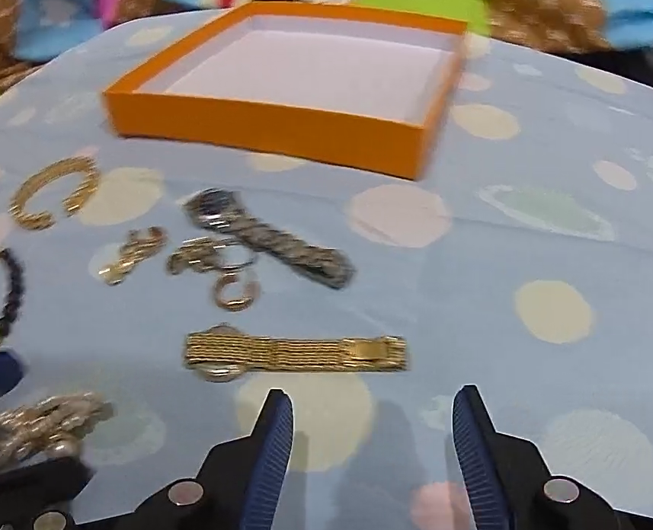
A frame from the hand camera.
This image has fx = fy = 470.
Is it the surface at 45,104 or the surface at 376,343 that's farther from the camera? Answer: Farther: the surface at 45,104
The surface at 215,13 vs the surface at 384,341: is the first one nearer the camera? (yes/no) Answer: No
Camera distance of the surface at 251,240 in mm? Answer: Looks like 208 mm.
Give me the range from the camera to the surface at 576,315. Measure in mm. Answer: I'd say 174 mm.
